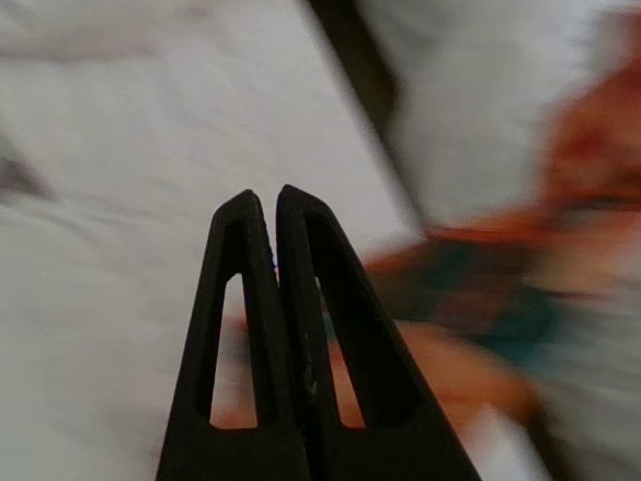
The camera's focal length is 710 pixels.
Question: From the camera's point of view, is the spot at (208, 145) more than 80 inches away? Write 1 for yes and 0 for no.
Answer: 0

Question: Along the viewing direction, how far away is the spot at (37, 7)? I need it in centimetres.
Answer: About 78.8 centimetres.

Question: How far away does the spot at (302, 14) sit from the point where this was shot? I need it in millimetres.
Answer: About 1178 millimetres.

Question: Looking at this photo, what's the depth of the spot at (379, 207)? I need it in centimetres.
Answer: About 100.3 centimetres.

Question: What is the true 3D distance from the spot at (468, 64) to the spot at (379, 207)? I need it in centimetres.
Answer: About 56.0 centimetres.

